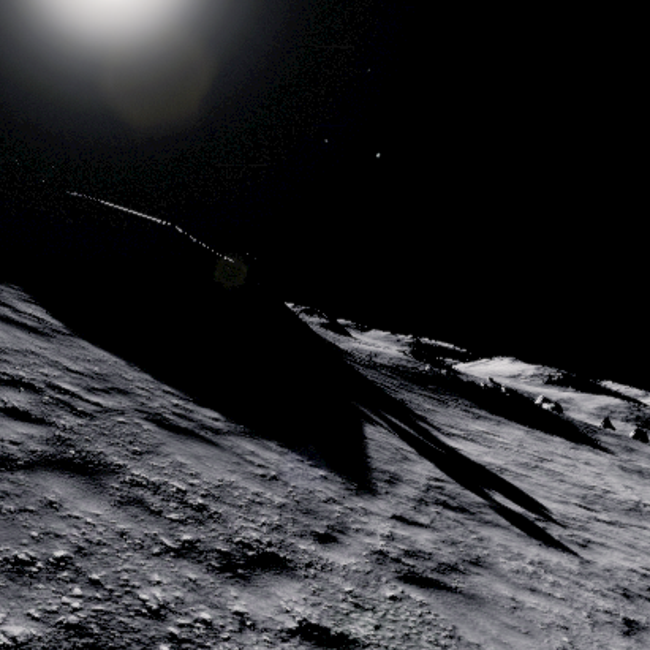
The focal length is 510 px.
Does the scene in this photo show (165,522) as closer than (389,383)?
Yes

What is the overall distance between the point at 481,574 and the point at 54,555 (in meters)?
5.75

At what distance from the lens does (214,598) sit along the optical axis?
4016 millimetres

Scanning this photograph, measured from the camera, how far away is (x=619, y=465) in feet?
108

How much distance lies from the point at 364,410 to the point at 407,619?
12416 millimetres

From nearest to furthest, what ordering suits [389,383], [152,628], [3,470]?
[152,628] → [3,470] → [389,383]

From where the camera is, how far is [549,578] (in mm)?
8113

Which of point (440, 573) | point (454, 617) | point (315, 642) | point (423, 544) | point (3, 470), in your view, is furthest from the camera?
point (423, 544)

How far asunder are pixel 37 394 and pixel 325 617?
4.61 metres

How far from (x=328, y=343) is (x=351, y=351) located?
335 inches

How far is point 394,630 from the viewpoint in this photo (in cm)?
477

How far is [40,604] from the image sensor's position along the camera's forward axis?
10.1 ft

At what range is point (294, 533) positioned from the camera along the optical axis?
5.91m

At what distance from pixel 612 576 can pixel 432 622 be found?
6.12 m

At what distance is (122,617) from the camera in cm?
332

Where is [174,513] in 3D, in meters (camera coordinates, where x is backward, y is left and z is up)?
(-5.04, 1.60, -2.00)

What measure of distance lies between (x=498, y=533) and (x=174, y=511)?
6.69m

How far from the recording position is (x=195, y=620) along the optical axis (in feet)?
12.0

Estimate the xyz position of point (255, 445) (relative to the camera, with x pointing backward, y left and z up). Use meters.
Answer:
(-8.47, 1.23, -2.10)

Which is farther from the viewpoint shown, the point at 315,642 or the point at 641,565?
the point at 641,565

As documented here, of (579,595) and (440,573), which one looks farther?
(579,595)

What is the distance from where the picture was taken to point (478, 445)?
68.3 feet

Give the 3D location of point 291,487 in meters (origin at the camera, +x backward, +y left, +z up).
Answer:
(-7.32, 0.53, -2.44)
